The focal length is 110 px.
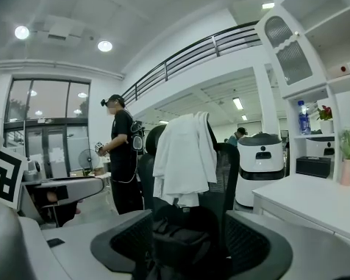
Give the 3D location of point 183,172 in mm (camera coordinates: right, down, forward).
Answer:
(30, 121, 401)

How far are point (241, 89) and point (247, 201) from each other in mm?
3167

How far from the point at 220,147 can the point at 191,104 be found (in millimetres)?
3733

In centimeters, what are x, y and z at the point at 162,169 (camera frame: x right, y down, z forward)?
(-5.3, 11.8, 43.8)

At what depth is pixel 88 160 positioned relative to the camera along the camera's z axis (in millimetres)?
3437

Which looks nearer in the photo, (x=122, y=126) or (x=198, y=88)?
(x=122, y=126)

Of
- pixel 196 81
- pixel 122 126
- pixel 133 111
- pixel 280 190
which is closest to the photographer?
pixel 280 190

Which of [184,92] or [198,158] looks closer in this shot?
[198,158]

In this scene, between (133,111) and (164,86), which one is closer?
(164,86)

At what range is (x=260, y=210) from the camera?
1.207 ft

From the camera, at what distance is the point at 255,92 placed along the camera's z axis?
2930 mm

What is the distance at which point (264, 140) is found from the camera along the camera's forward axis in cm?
97.8

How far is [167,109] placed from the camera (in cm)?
432.3

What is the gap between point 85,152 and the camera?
3431 millimetres

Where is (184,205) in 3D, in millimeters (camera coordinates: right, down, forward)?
(35, 285, 426)

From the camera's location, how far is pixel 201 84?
2.458m

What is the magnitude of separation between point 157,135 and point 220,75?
88.50 inches

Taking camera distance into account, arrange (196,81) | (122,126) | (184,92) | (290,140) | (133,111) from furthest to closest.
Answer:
(133,111)
(184,92)
(196,81)
(122,126)
(290,140)

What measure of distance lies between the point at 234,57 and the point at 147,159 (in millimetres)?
2568

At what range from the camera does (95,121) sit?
3945mm

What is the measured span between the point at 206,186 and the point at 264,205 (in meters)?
0.314

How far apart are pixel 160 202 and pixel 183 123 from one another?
1.327ft

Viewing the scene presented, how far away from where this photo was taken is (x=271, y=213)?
0.300 meters
